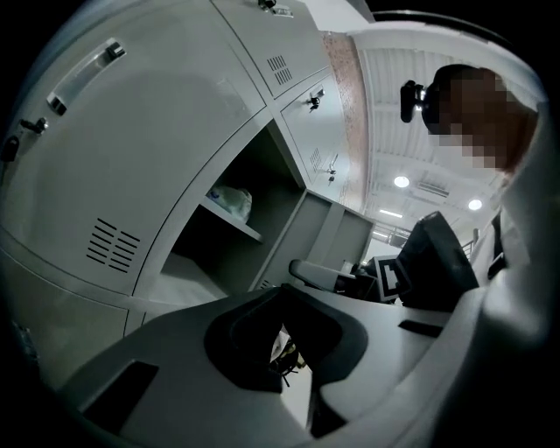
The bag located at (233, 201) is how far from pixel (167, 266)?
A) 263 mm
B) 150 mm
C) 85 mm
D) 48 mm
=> A
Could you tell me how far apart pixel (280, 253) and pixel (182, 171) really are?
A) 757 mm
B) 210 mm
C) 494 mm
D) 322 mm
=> D
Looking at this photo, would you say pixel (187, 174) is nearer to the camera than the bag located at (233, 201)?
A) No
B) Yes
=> B
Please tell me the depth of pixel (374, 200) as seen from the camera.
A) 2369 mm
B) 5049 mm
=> B
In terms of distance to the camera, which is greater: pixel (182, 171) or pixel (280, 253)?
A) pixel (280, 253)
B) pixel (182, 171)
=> A
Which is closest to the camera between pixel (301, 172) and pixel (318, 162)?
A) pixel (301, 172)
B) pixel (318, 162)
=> A
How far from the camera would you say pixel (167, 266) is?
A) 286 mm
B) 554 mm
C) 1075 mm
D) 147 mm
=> A
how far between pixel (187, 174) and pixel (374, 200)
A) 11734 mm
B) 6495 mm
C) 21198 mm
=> B
